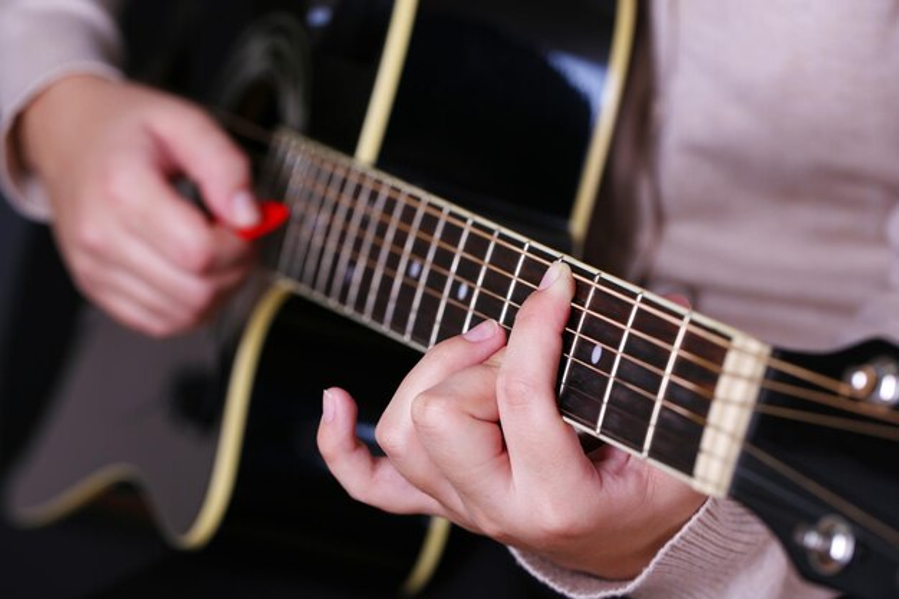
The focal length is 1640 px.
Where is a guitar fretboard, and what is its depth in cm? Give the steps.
Pixel: (484, 279)
Edge pixels: (273, 184), (734, 451)
Size in the image = √((734 - 273)² + (451 - 184)²) = 533 px
Real size ≈ 36.0 cm
Depth = focal length × real size / size in the image = 1640 × 36.0 / 533 = 110.8 cm
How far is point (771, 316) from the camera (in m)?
1.451
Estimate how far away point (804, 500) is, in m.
0.988
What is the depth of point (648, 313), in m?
1.011
